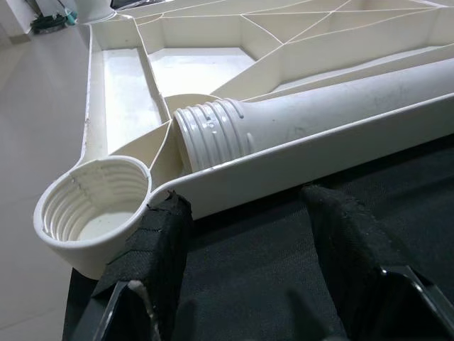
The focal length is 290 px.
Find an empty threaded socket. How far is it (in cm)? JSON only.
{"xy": [93, 206], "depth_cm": 16.5}
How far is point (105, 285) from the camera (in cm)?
6.1
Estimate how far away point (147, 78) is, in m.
0.32
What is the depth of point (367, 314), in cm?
6.6
